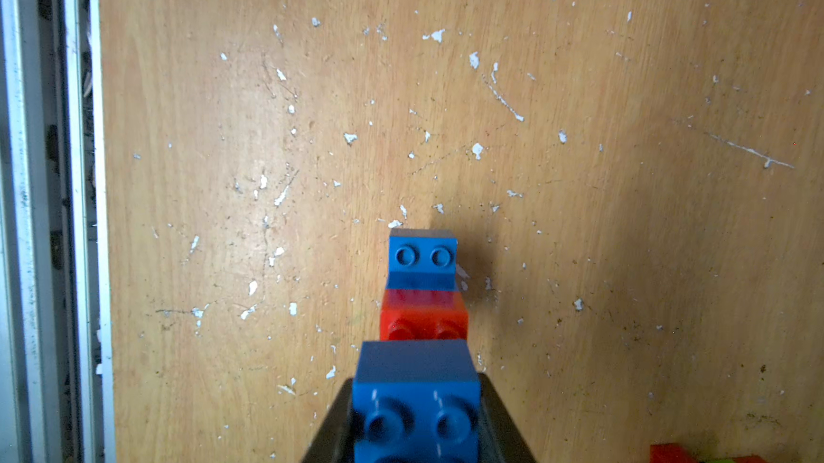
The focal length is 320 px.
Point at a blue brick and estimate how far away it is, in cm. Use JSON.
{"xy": [416, 389], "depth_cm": 7.5}
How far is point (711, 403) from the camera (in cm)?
22.0
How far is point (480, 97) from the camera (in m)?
0.192
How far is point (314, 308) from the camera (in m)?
0.214
